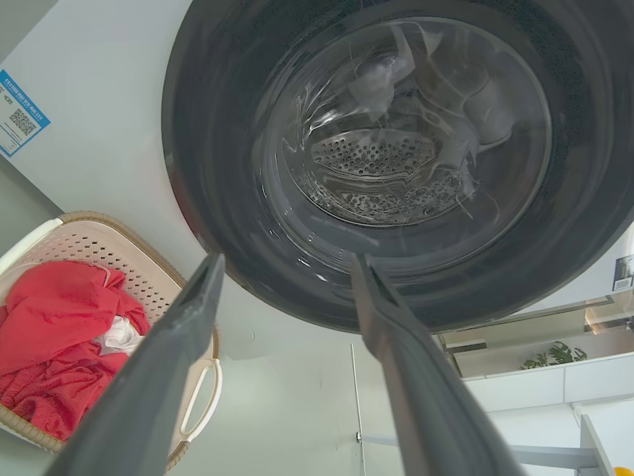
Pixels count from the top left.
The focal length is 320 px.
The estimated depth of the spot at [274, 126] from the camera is 14.3 inches.
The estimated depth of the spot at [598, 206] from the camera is 13.3 inches.
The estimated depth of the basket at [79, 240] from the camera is 14.8 inches.
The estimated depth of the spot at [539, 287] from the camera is 16.2 inches.
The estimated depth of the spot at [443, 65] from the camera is 12.6 inches.
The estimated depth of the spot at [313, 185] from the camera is 16.7 inches.
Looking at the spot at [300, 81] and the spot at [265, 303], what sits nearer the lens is the spot at [300, 81].
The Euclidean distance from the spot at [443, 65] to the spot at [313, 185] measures 7.4 inches.
